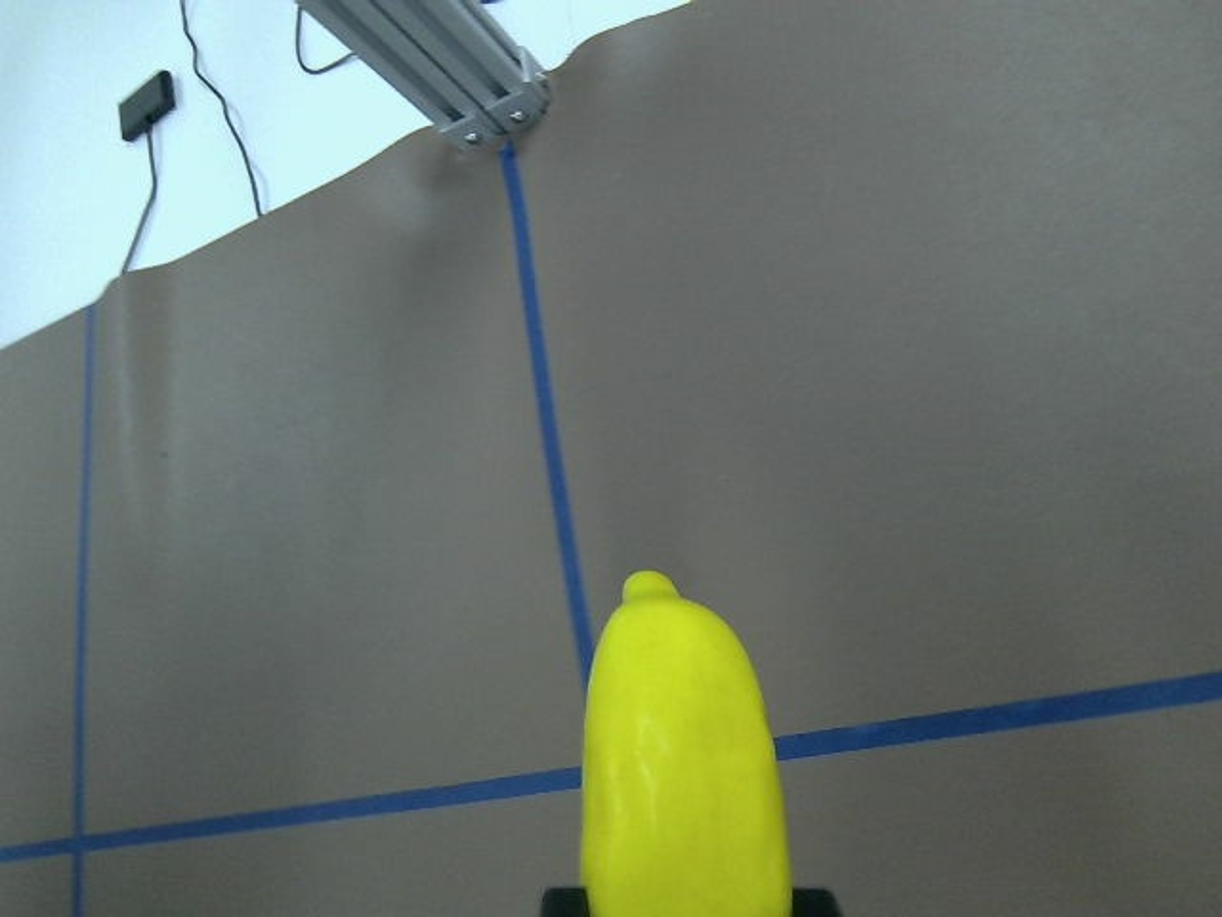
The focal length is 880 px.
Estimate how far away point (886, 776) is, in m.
0.365
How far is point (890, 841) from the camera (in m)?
0.359
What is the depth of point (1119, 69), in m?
0.384
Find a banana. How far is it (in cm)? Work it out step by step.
Location: (680, 782)
Endpoints: (585, 744), (772, 744)
Apparent span = 772 - 585 = 187 px
True span ≈ 3.2 cm
Depth = focal length * true span / apparent span = 880 * 3.2 / 187 = 15.1 cm
